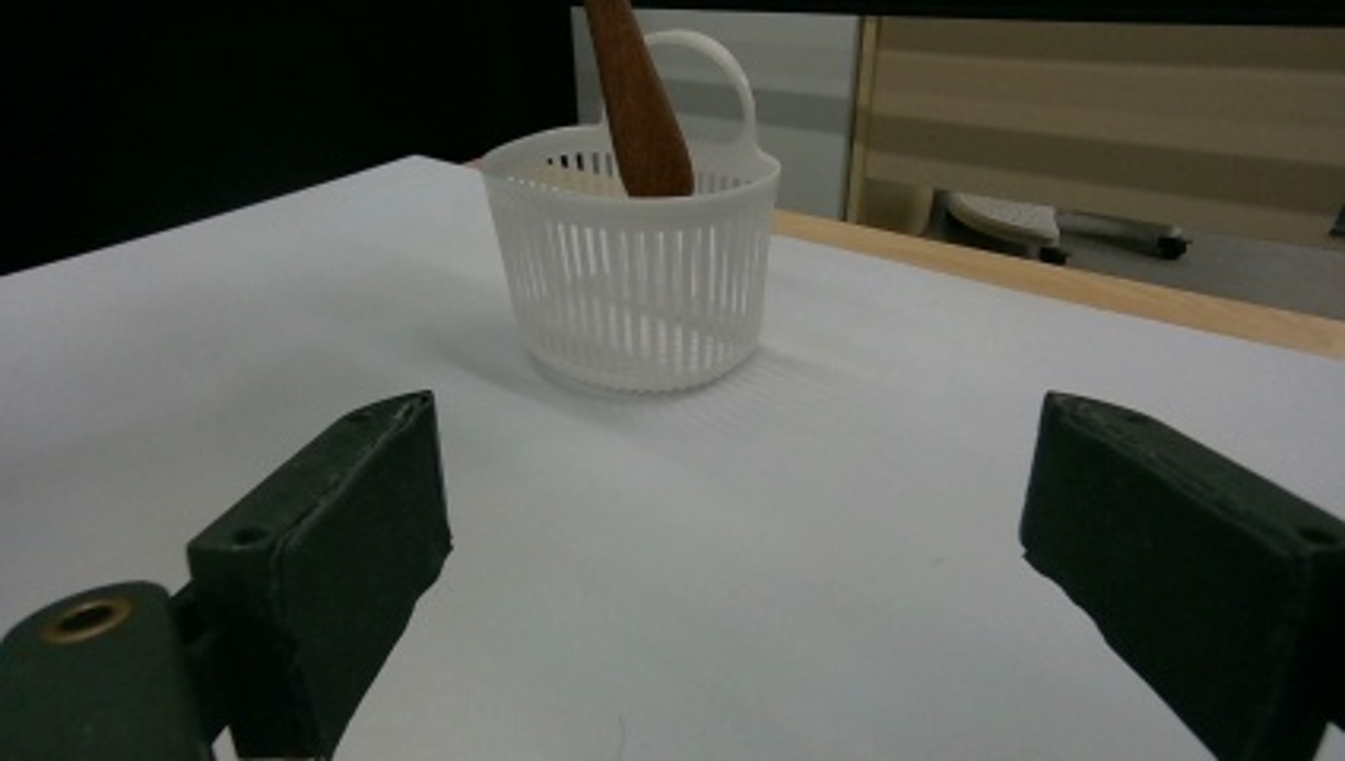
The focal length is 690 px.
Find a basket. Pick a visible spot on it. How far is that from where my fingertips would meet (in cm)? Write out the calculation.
Where the fingertips would meet: at (725, 420), depth ~ 11.2 cm
Basket: at (632, 271), depth ~ 28.0 cm
Forward = object depth - fingertip depth = 28.0 - 11.2 = 16.8 cm
Right of the fingertips ~ -2.4 cm
Down from the fingertips ~ -5.0 cm
Distance = sqrt(forward**2 + right**2 + down**2) = sqrt(16.8**2 + (-2.4)**2 + (-5.0)**2) = 17.7 cm
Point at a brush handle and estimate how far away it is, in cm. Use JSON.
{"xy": [642, 118], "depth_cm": 29.4}
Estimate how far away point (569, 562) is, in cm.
23.7
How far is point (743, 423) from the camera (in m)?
0.30
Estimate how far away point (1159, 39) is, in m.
1.09
